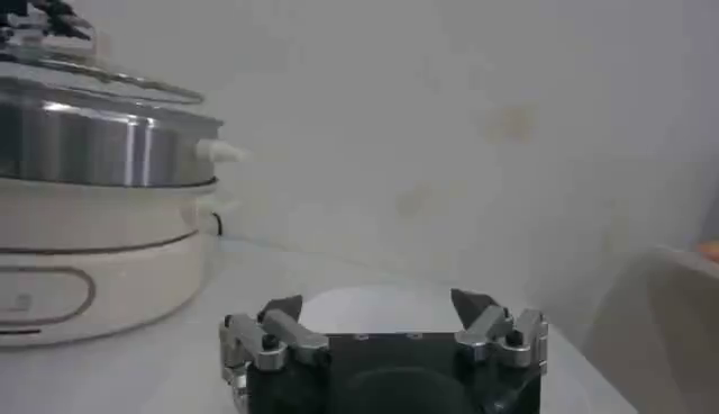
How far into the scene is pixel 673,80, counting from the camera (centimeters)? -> About 60.4 centimeters.
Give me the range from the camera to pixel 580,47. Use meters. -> That's 0.607 meters.
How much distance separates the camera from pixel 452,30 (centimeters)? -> 62.1 centimeters or so.
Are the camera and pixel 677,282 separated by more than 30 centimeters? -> yes
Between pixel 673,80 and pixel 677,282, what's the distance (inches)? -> 14.0 inches
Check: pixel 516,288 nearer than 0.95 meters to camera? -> yes
